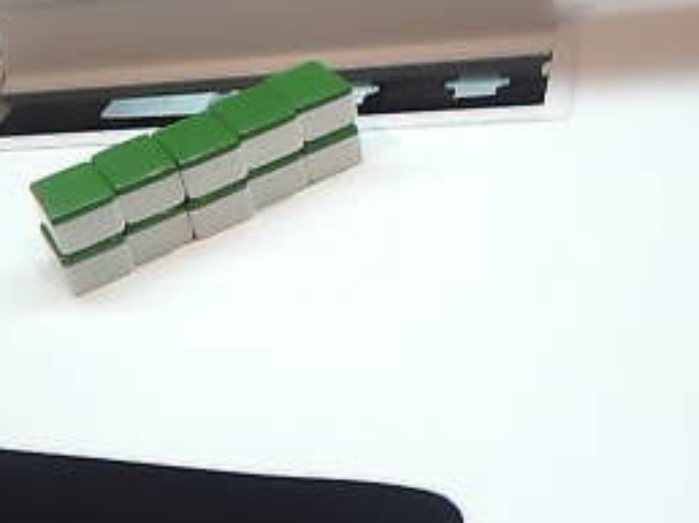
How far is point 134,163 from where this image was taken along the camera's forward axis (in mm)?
588

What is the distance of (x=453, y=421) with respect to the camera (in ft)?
1.55

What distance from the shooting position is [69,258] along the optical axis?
1.882ft

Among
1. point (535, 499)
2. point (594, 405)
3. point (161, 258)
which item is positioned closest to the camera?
point (535, 499)

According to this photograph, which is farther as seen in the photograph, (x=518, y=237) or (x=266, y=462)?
(x=518, y=237)

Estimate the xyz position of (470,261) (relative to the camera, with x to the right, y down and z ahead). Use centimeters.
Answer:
(5.3, 0.0, 55.1)

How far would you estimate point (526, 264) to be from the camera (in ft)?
1.78

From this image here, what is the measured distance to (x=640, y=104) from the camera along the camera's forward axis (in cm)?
63.5

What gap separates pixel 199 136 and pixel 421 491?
0.23 metres

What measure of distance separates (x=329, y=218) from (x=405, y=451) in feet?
0.55

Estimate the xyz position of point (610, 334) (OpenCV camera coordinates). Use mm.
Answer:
(102, 28, 495)

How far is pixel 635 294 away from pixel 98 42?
42.8cm

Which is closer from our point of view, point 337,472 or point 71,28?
point 337,472

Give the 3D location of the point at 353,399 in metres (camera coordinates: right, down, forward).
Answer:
(0.001, 0.054, 0.491)

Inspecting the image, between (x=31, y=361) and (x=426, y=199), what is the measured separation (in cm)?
20.1

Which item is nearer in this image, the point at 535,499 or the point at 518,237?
the point at 535,499

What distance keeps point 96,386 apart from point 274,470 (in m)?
0.10

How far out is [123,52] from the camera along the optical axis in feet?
2.61

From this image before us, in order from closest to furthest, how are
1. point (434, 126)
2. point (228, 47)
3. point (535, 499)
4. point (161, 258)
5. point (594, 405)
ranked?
point (535, 499) → point (594, 405) → point (161, 258) → point (434, 126) → point (228, 47)

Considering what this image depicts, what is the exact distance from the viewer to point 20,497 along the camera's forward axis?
0.47 meters

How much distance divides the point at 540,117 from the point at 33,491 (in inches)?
12.62

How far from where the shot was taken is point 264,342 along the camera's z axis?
0.53 m

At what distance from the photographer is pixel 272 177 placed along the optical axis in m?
0.61
